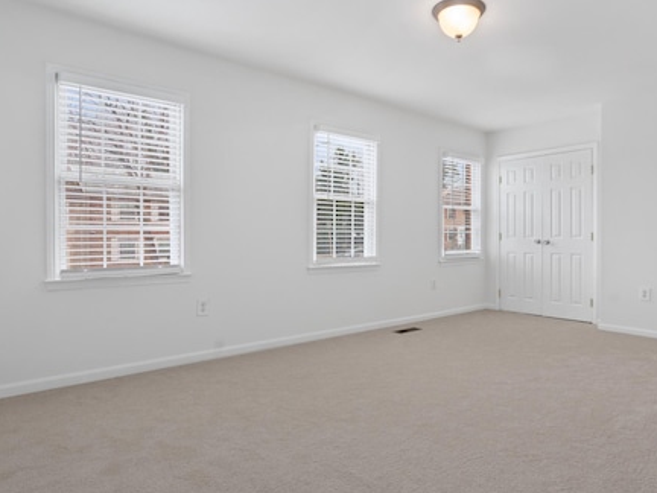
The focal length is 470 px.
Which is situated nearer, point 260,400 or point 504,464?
point 504,464

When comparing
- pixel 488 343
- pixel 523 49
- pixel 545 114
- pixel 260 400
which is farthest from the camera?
pixel 545 114

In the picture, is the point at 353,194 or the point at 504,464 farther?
the point at 353,194

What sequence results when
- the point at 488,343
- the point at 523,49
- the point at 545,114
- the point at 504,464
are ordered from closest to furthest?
the point at 504,464, the point at 523,49, the point at 488,343, the point at 545,114

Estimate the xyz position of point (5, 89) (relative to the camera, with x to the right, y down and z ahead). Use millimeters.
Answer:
(-2080, -1026, 3367)

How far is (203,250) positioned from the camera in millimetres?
4164

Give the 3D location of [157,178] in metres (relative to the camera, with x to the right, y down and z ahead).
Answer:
(-1.33, -0.53, 3.93)

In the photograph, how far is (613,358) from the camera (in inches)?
151

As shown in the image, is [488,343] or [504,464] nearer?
[504,464]

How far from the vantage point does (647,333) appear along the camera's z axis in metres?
4.64

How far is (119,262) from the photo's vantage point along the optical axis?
3.78 meters

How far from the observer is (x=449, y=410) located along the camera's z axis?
2800 mm

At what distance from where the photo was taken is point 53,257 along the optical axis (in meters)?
3.51

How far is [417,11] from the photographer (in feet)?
10.5

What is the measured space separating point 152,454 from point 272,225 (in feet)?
8.22

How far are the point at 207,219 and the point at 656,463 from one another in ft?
11.7

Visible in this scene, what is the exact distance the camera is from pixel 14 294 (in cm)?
339

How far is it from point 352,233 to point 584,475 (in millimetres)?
3574

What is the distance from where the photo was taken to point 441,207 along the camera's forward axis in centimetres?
611

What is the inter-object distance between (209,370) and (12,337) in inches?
50.8

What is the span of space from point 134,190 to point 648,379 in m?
4.16

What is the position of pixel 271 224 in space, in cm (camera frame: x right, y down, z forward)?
(-52, -21, 456)

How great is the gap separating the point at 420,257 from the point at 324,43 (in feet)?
9.69
